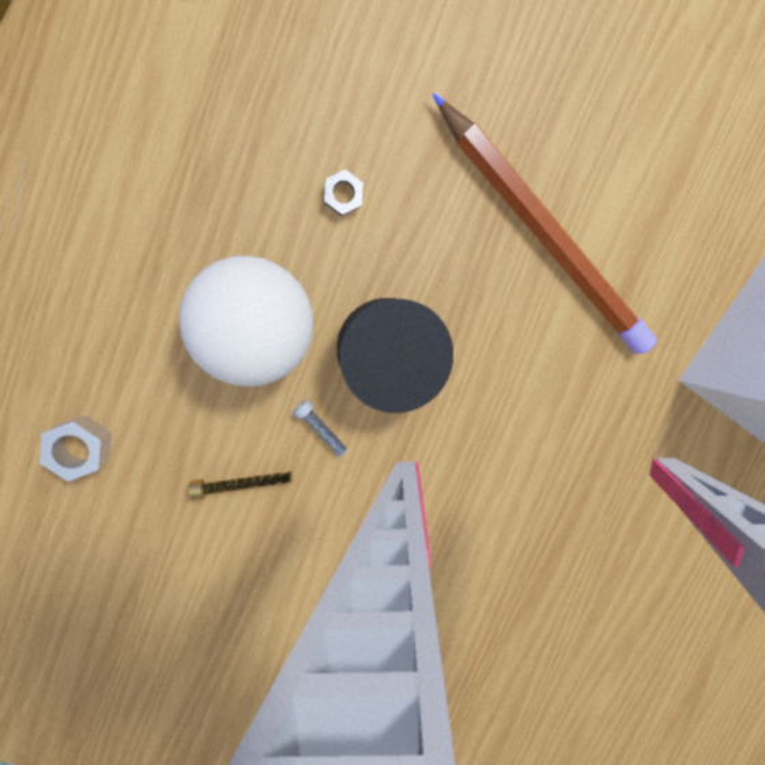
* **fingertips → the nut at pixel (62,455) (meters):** 0.165
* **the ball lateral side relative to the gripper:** left
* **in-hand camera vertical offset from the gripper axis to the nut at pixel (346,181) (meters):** up by 0.065
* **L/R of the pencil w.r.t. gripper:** right
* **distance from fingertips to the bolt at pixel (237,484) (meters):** 0.119
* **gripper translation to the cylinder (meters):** left by 0.032, up by 0.010, forward by 0.058
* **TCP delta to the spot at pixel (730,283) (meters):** right by 0.111, up by 0.025, forward by 0.108
